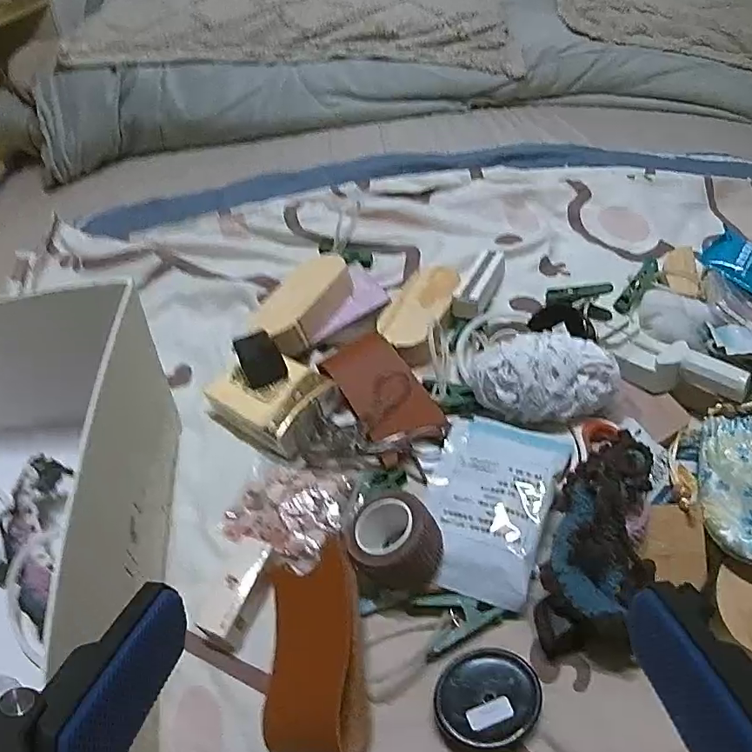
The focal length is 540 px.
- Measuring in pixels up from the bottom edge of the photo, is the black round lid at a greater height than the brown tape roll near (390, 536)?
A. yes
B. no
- B
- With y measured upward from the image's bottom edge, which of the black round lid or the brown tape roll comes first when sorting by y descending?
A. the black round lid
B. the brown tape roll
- B
